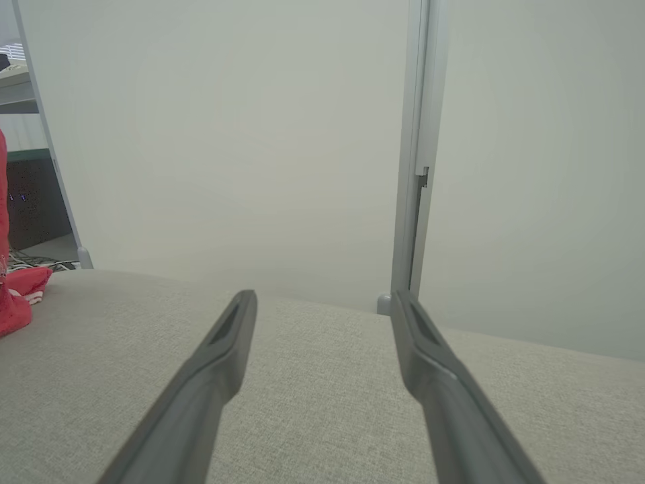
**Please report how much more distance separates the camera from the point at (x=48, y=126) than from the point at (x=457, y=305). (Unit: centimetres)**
26.9

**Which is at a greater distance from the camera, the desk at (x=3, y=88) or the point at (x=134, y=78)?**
desk at (x=3, y=88)

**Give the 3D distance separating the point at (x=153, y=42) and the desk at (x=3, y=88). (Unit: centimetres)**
76.9

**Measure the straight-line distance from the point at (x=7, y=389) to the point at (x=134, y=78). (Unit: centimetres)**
73.6

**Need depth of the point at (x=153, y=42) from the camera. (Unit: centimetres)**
72.2

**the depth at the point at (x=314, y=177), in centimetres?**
68.8

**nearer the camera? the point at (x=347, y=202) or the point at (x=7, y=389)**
point at (x=7, y=389)

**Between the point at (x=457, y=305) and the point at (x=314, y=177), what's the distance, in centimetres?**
38.2

